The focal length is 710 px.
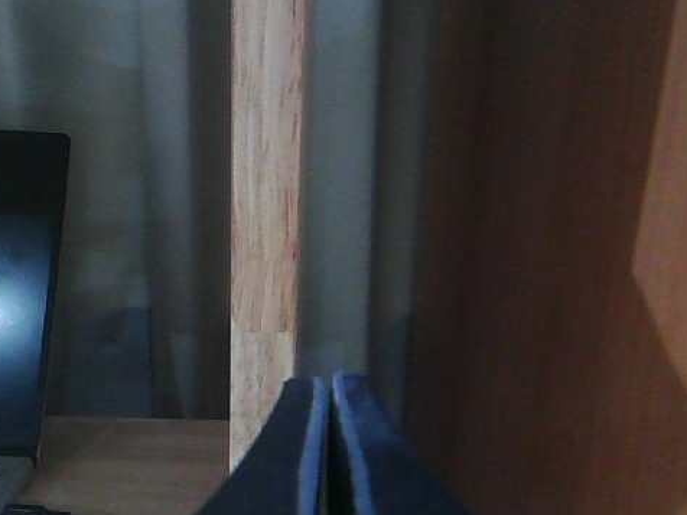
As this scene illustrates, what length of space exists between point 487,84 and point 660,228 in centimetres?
22.2

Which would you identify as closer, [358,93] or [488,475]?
[488,475]

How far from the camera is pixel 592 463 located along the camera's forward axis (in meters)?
0.373

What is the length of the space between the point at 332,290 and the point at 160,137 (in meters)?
0.202

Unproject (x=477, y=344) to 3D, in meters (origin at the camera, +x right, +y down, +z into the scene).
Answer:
(0.098, 0.064, 0.530)

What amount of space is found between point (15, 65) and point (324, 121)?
0.844 ft

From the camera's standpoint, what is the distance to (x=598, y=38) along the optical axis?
360 millimetres

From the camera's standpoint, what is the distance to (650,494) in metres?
0.329

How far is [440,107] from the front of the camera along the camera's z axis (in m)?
0.603

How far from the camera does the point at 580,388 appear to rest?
1.251ft

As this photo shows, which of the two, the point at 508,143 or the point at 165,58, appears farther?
the point at 165,58

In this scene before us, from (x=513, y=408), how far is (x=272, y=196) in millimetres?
305

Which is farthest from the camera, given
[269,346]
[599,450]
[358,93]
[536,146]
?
[358,93]

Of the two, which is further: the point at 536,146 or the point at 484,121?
the point at 484,121

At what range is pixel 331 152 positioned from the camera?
614mm

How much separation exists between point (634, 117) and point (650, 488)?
0.169m

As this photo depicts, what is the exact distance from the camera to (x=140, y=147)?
1.969 ft

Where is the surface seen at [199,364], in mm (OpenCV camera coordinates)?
(-129, 96, 637)

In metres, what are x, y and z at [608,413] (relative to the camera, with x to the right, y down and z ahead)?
(0.129, 0.076, 0.354)

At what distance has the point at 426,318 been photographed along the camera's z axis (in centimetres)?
65.5

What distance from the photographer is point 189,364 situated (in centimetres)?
63.7

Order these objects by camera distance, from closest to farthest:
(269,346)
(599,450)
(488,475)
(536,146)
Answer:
1. (269,346)
2. (599,450)
3. (536,146)
4. (488,475)

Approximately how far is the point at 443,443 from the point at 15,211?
38.9 cm
